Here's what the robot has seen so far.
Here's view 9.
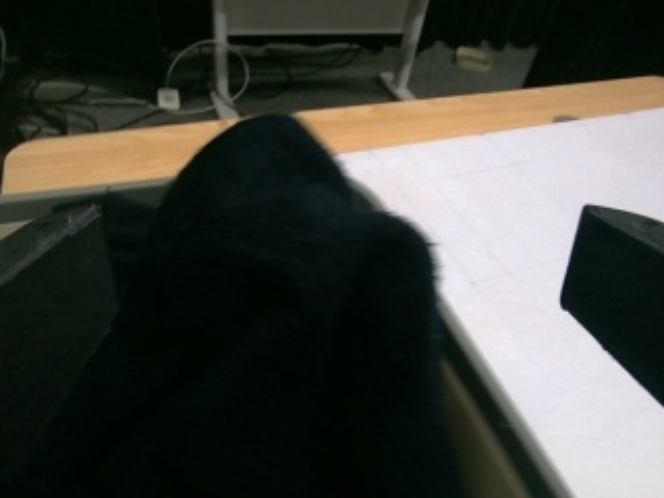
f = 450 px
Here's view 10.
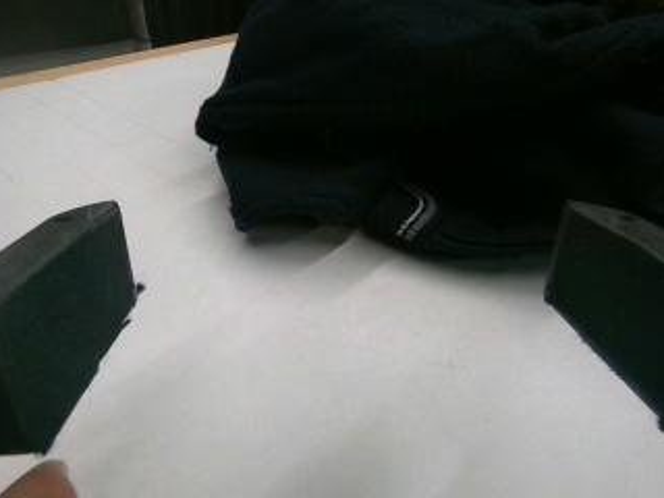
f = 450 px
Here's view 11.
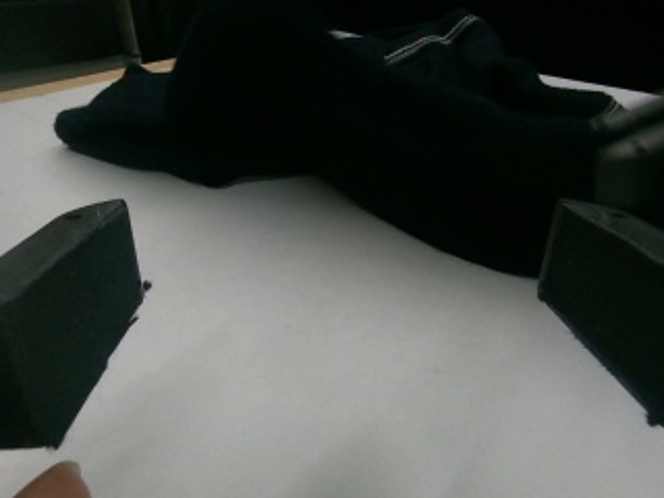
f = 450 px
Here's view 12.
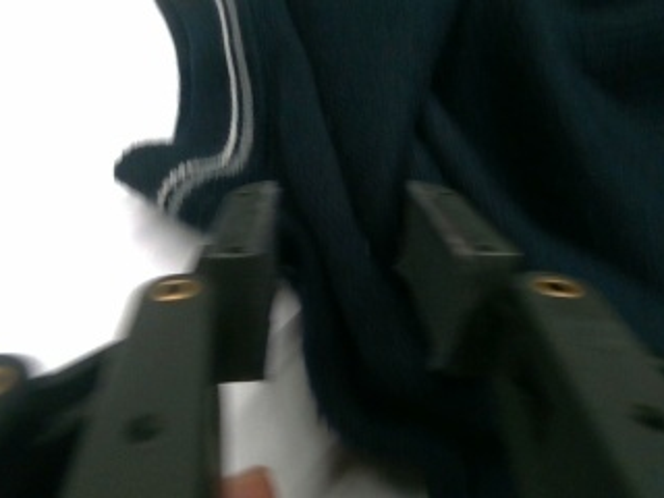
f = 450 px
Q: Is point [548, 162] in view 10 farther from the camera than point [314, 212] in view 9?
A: yes
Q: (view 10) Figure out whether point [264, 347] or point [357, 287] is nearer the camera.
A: point [264, 347]
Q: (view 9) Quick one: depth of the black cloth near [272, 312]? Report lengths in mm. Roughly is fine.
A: 88 millimeters
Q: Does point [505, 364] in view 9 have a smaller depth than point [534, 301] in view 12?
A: no
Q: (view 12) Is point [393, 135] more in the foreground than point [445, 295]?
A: no
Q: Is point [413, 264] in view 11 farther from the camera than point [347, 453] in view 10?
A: yes
